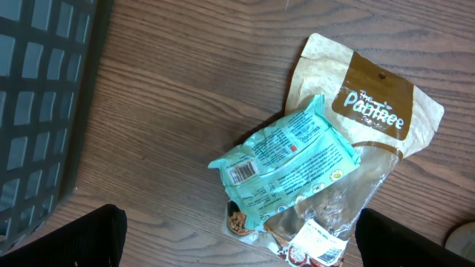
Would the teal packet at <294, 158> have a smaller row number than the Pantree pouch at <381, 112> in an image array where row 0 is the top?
No

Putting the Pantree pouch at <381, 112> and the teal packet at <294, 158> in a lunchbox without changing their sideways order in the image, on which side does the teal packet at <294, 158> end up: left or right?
Left

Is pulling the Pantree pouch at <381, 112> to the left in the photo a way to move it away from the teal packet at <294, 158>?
No

